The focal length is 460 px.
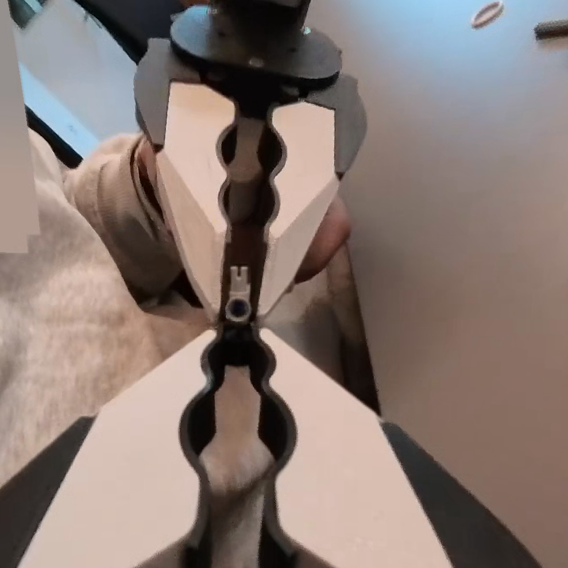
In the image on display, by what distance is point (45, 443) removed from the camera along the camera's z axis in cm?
16.3

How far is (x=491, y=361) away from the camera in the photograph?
157mm

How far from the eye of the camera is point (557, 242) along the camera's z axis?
17.5 centimetres

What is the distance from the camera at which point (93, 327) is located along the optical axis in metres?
0.217

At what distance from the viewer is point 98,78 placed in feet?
13.733

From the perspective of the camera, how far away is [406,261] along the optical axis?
0.701 feet

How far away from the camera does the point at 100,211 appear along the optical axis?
29.9cm

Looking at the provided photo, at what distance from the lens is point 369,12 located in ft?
1.438

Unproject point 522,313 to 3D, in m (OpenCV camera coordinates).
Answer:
(0.078, 0.013, 0.163)

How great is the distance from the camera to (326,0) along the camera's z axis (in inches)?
21.18
